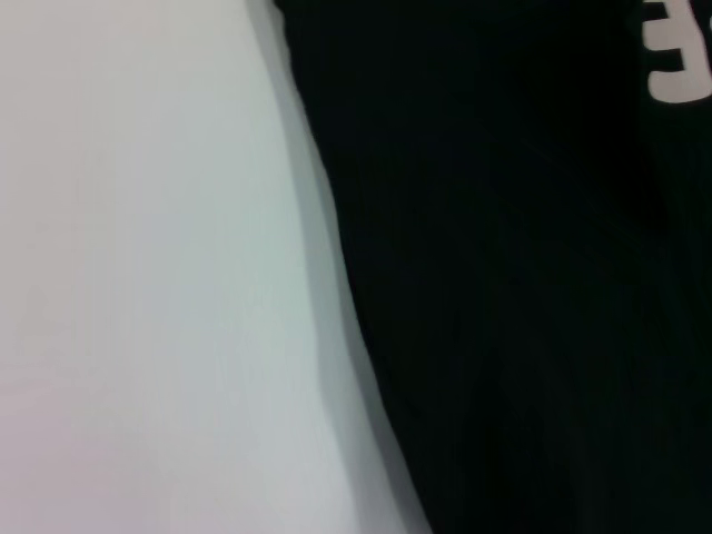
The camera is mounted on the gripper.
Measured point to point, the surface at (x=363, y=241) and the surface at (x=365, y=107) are 45 mm apart.
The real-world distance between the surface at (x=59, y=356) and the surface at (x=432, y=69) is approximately 149 mm.
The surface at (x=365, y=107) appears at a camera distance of 220 mm.
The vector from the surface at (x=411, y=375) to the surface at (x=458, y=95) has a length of 99 mm.
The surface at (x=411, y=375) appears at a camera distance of 206 mm.
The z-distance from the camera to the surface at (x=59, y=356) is 175 mm.
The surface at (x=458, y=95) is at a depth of 235 mm.
